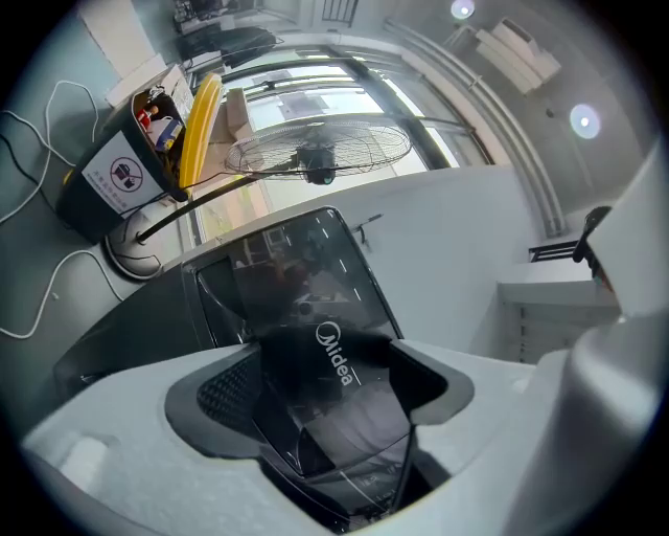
The depth of the standing fan located at (319, 156) is 61.7 centimetres.
The distance of the standing fan located at (319, 156) from point (282, 199) is about 68.0 centimetres.
The depth at point (268, 124) is 125.1 centimetres.
In the real scene, point (314, 273) and point (328, 315) are separated by 3.2 centimetres, point to point.
Along the camera's viewing axis, point (264, 223) is 80.2 centimetres out.
Of point (314, 273) and point (419, 191), the lower depth value goes to point (314, 273).
In camera coordinates, point (282, 199) has a depth of 120.1 centimetres.
